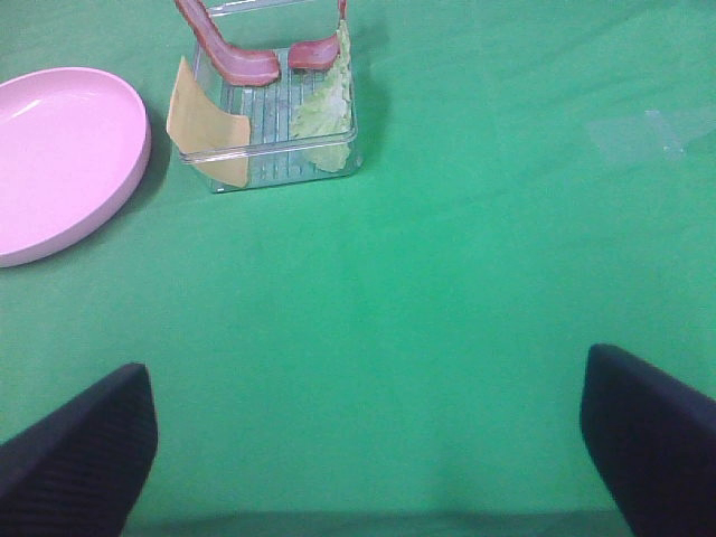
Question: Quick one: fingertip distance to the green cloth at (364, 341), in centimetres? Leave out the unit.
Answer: 23.8

